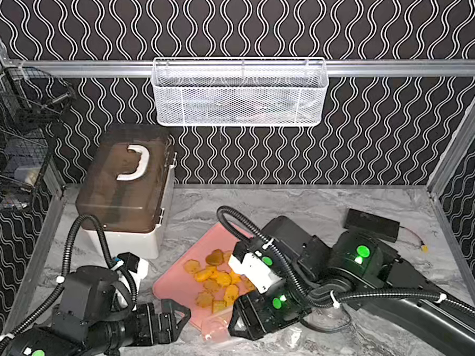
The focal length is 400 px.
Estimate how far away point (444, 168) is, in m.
1.174
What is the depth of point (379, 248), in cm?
46.2
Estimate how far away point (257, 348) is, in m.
0.911
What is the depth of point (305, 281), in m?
0.471
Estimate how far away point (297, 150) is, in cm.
117.3
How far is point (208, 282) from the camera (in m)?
1.001
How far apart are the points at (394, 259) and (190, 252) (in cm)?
68.0
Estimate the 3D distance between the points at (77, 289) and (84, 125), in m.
0.729
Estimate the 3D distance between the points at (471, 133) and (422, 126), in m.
0.122
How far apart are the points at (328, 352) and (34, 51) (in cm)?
98.8
